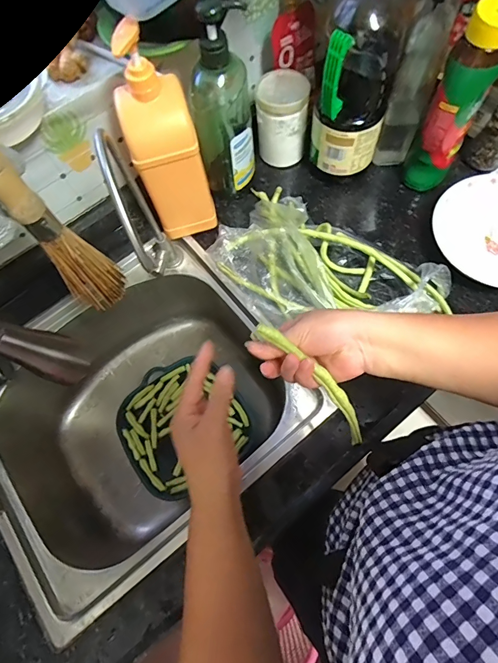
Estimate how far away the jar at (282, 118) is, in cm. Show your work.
Endpoints: (286, 69), (275, 167)
True span: about 16.6 cm
Apparent span = sqrt((286 - 275)^2 + (167 - 69)^2) = 99 px
Focal length: about 380 px
Distance = focal length * true span / apparent span = 380 * 16.6 / 99 = 63.7 cm
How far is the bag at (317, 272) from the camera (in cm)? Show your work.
Endpoints: (250, 218), (450, 313)
True span: about 32.7 cm
Apparent span = sqrt((450 - 250)^2 + (313 - 218)^2) = 221 px
Distance = focal length * true span / apparent span = 380 * 32.7 / 221 = 56.2 cm
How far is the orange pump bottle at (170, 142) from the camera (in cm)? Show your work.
Endpoints: (125, 16), (191, 235)
True span: about 31.6 cm
Apparent span = sqrt((191 - 125)^2 + (235 - 16)^2) = 229 px
Distance = focal length * true span / apparent span = 380 * 31.6 / 229 = 52.4 cm
